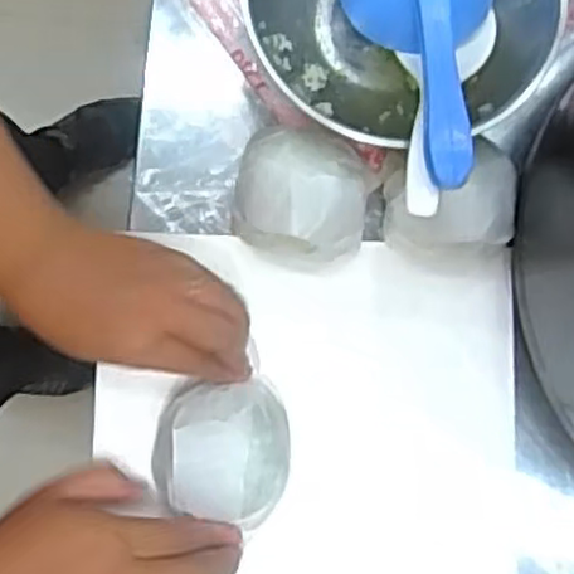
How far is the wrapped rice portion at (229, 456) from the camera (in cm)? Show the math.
Opposite edges: (248, 379), (247, 536)
Real size ~ 9.4 cm
Size in pixels = sqrt((248 - 247)**2 + (536 - 379)**2) = 157 px
Focal length ~ 880 px
Depth = focal length * real size / size in pixels = 880 * 9.4 / 157 = 52.7 cm
